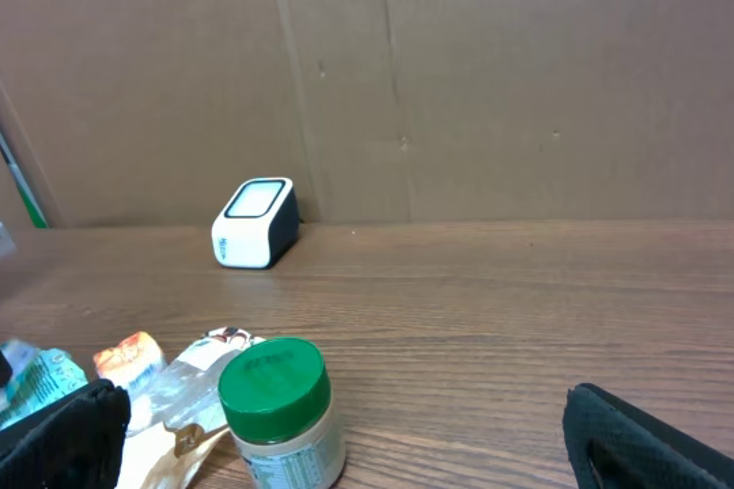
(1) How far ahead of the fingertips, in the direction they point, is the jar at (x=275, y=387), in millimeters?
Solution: 125mm
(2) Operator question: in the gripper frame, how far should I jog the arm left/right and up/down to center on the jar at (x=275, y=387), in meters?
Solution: Left by 0.047m, down by 0.111m
